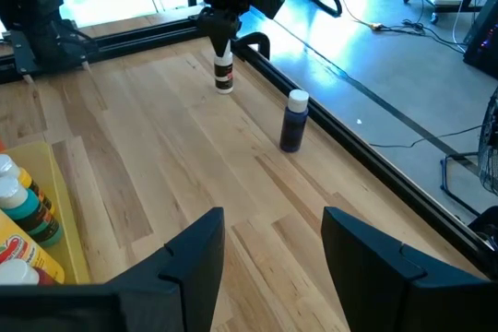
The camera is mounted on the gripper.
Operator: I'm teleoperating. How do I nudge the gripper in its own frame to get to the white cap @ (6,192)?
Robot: 0.246 meters left, 0.069 meters down and 0.162 meters forward.
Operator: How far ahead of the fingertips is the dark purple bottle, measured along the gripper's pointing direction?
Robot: Roughly 0.325 meters.
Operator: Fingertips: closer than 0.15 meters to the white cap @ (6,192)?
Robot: No.
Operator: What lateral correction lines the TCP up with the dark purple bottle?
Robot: 0.053 meters right.
